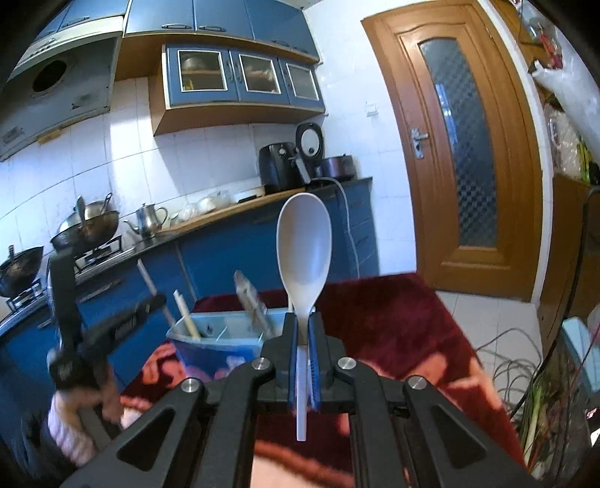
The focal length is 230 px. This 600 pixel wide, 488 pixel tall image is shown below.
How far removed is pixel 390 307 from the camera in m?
0.394

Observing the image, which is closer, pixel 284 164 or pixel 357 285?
pixel 357 285

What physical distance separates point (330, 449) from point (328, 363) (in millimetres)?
187

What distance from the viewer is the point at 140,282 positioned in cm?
55.5

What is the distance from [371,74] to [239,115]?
875 mm

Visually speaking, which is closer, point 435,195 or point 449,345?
point 449,345

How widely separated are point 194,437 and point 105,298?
67.9cm

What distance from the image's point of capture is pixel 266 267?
35.40 inches

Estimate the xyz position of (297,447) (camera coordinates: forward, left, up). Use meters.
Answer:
(0.186, 0.003, -0.200)

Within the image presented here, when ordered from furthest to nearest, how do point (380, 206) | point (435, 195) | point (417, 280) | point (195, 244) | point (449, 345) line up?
point (380, 206), point (435, 195), point (195, 244), point (417, 280), point (449, 345)

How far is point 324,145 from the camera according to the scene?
1528mm

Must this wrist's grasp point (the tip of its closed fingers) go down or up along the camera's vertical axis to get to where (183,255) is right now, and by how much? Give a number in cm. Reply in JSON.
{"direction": "up", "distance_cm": 5.1}

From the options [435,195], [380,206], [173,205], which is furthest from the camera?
[380,206]

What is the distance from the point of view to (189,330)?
0.292 m

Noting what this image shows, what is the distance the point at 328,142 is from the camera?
58.98 inches

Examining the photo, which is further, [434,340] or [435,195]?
[435,195]

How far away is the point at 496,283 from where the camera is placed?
1.021 metres

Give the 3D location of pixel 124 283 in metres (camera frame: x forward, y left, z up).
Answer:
(0.516, 0.508, -0.067)

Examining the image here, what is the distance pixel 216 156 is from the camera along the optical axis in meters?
1.186

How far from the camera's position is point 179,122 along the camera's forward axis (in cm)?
87.8

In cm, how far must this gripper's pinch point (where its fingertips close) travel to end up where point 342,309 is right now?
31.7

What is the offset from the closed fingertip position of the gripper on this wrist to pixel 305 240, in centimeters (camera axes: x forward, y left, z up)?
(0.6, -0.2, 4.8)

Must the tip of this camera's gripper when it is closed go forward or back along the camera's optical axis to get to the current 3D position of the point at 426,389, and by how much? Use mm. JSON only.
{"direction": "back", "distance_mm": 70}

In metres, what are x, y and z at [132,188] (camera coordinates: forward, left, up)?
(0.870, 0.830, 0.354)

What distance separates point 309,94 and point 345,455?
1698 mm

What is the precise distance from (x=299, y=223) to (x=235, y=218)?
2.273 ft

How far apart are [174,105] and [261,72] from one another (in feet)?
1.913
